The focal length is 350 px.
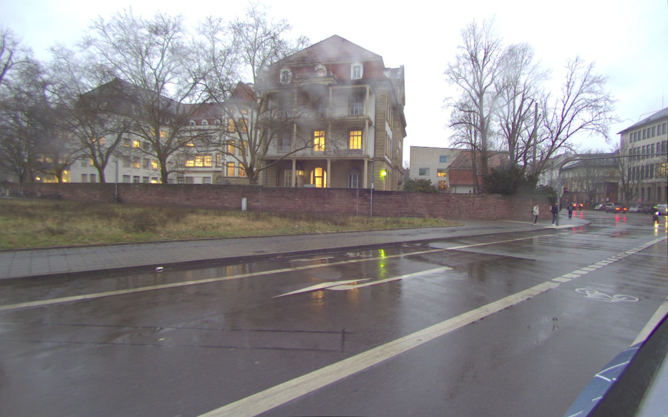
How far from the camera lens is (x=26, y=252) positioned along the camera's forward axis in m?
8.26

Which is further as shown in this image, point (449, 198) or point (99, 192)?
point (99, 192)

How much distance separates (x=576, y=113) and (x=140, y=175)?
69.2 meters

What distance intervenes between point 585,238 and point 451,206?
14437mm

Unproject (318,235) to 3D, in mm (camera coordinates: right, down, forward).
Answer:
(-452, 1191, 13769)

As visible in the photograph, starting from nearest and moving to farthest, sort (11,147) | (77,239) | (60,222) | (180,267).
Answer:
(180,267)
(77,239)
(60,222)
(11,147)

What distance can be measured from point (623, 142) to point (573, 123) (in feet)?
200

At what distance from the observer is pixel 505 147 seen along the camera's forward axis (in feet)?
110

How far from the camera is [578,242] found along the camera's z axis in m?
14.6

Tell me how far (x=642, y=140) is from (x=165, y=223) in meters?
104

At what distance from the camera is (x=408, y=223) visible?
19.8m

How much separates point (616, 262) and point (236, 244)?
35.5 feet

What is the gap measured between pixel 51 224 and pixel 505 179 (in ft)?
108

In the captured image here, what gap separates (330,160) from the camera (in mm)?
40990

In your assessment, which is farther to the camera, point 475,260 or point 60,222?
point 60,222

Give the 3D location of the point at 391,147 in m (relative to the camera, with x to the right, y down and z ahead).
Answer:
(9.24, -8.23, 51.67)

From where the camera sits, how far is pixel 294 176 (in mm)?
42095

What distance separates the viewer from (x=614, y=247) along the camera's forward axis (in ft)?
42.2

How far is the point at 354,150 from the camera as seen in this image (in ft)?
139

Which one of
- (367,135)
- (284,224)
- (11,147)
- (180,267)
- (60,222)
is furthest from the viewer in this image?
(11,147)

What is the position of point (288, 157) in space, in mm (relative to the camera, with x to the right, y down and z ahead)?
(-5017, -5505, 42188)

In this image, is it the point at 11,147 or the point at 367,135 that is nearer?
the point at 367,135

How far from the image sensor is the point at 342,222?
17.8 m
